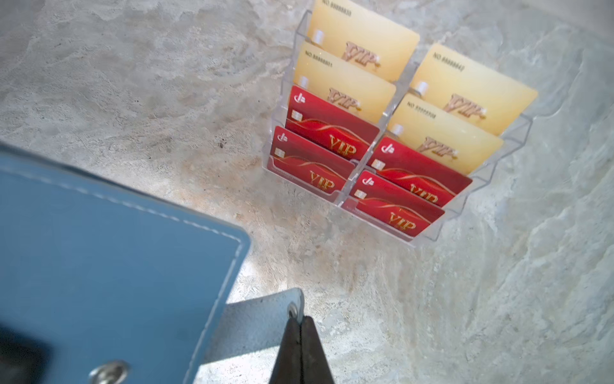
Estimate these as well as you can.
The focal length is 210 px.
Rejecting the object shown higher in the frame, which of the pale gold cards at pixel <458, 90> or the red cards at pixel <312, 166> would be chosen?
the red cards

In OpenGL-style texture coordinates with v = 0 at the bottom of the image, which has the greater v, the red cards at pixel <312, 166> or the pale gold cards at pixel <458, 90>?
the pale gold cards

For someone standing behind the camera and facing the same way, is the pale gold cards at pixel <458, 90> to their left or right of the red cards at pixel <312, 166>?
right

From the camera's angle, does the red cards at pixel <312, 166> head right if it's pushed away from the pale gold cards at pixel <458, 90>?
no

